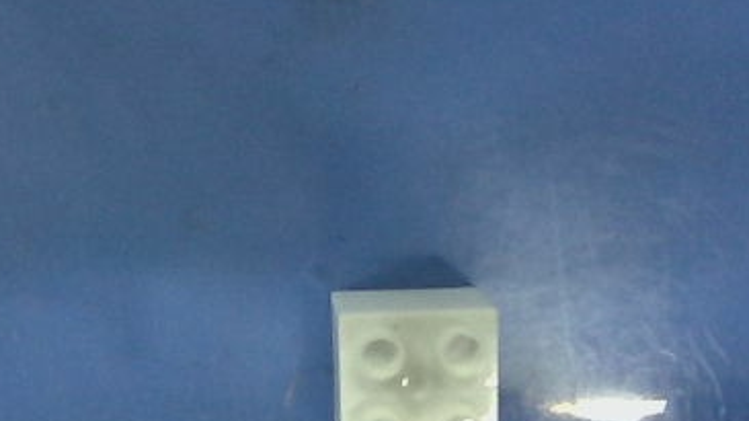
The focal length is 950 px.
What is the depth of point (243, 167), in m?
0.199
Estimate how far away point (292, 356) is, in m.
0.206
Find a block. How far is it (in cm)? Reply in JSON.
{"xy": [415, 350], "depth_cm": 18.9}
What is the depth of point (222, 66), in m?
0.196
